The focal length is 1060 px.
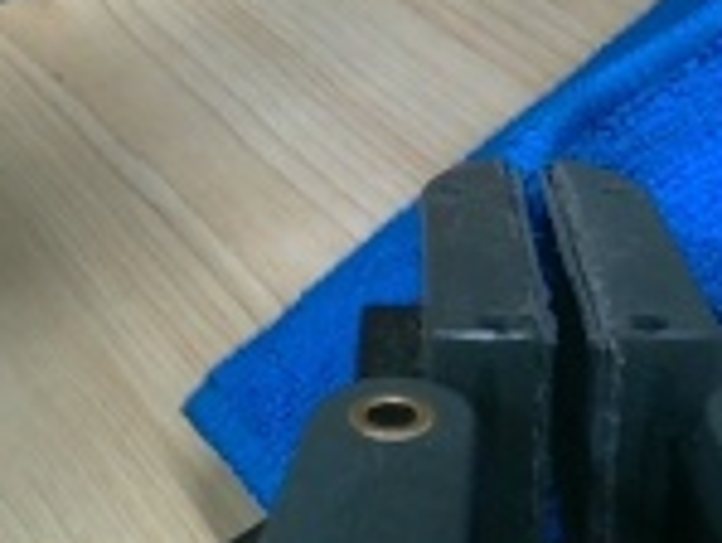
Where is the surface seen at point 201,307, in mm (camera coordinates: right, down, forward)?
(-29, 6, 196)

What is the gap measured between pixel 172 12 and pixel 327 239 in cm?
8.0

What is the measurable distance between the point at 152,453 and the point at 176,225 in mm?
47

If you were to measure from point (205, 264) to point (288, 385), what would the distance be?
2.20 inches

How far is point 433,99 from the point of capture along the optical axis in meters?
0.214

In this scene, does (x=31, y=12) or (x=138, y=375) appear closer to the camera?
(x=138, y=375)

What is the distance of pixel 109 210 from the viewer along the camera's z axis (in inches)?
8.42

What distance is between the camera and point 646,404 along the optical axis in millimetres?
75

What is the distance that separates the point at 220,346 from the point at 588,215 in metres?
0.110

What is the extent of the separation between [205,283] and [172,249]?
11mm

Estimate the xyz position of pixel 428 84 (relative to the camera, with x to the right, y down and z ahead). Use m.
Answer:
(0.014, -0.039, 0.217)

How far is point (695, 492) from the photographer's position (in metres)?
0.072

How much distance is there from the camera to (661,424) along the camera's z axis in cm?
7.5

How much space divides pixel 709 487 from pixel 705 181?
6.0 centimetres

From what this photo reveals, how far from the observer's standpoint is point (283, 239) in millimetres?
201

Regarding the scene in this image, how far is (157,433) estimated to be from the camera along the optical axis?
0.183 metres

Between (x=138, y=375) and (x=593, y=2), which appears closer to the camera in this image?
(x=138, y=375)

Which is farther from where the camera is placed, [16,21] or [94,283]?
[16,21]

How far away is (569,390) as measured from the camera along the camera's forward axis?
83 millimetres

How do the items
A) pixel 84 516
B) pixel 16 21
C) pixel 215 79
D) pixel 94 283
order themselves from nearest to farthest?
pixel 84 516
pixel 94 283
pixel 215 79
pixel 16 21

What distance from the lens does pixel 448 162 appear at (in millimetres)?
205

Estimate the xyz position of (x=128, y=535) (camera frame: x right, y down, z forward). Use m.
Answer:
(-0.036, 0.041, 0.174)

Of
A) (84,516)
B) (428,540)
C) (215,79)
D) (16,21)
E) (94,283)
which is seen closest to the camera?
(428,540)
